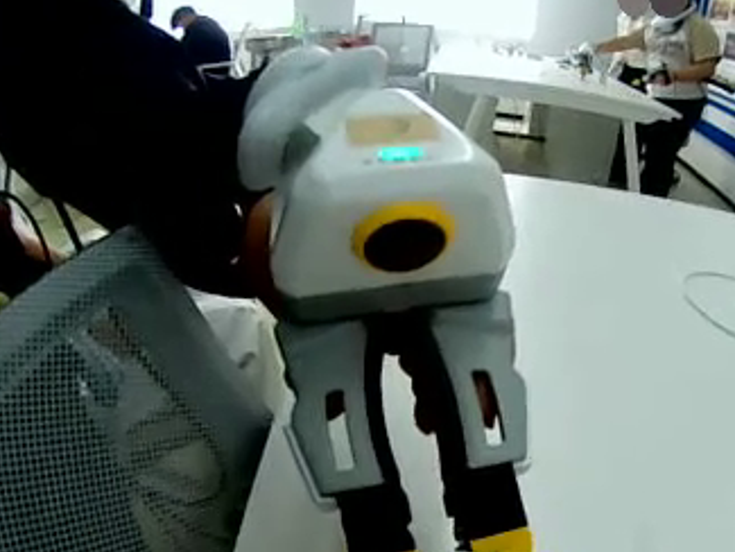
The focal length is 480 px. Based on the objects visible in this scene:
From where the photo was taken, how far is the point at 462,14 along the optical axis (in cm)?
395.6

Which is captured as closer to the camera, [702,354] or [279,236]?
[279,236]

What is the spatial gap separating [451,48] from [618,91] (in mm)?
1632

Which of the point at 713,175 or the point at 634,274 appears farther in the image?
the point at 713,175

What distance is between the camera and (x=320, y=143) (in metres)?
0.130

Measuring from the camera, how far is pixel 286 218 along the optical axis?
136 millimetres

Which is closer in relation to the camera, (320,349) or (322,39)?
(320,349)

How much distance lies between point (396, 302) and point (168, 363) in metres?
0.176

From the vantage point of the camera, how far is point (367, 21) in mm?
4052

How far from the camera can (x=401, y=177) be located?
0.120 meters

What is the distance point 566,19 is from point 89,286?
15.412ft

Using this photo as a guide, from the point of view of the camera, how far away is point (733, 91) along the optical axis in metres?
2.755

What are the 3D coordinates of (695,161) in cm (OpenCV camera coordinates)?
(284.5, -112.6, 343.9)

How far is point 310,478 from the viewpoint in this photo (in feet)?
0.462

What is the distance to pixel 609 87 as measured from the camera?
86.21 inches

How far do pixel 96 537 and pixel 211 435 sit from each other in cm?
10.7

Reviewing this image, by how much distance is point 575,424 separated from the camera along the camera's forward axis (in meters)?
0.310

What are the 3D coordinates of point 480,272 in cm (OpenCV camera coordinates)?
(3.6, -0.1, 15.0)

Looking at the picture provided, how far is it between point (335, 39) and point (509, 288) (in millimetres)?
4251

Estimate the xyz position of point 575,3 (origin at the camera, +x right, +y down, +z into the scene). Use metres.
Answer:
(1.779, -2.643, 3.643)

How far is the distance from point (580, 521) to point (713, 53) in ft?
8.312

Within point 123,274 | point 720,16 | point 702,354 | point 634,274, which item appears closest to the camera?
point 123,274

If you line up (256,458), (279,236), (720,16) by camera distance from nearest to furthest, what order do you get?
(279,236) → (256,458) → (720,16)
